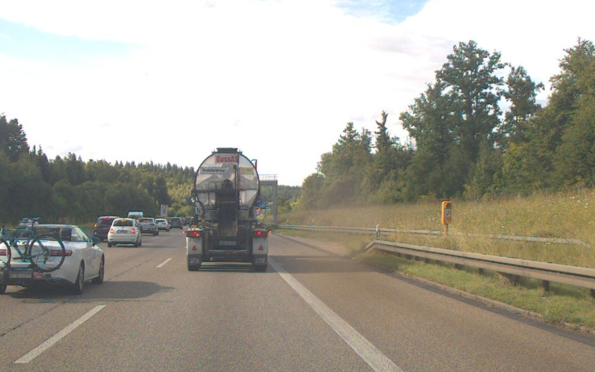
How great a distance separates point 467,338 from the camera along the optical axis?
10877 millimetres

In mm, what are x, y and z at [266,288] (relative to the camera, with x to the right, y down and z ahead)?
(-699, 2188, 18462)

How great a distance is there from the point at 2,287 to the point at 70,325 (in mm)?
2975

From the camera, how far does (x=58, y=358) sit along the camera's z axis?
881cm

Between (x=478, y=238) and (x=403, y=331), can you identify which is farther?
(x=478, y=238)

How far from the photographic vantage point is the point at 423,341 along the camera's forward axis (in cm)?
1061

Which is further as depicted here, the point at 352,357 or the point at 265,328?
the point at 265,328

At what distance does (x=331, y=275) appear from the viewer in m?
22.9

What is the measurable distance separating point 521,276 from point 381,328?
22.0 ft

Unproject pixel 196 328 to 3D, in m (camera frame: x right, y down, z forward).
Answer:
(-1.41, 1.90, 11.52)

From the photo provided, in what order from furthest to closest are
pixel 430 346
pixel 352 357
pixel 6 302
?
1. pixel 6 302
2. pixel 430 346
3. pixel 352 357

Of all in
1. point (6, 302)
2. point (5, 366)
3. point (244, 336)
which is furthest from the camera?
point (6, 302)

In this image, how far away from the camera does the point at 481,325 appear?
1229 cm

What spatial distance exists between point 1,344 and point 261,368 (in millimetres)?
3580

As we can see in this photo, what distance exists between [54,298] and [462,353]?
29.3ft

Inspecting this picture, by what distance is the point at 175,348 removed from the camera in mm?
9719

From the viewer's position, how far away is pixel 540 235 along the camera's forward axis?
84.4ft

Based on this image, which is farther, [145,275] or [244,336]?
[145,275]

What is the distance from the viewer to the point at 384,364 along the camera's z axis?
29.2 ft

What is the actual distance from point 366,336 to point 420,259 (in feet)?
50.0

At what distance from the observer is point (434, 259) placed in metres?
24.8

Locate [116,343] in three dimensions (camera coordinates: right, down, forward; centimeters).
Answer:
(-224, 185, 1010)

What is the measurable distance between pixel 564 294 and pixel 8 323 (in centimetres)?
974
